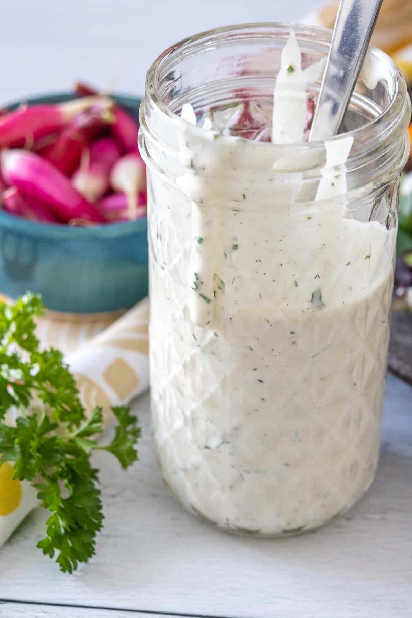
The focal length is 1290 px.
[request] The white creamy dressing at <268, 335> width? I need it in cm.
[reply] 6.9
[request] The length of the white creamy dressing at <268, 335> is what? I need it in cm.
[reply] 14.5
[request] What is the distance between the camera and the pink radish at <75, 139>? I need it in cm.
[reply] 53.5
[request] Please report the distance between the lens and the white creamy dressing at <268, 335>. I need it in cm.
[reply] 37.1
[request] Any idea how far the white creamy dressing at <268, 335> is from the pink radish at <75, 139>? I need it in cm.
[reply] 19.5
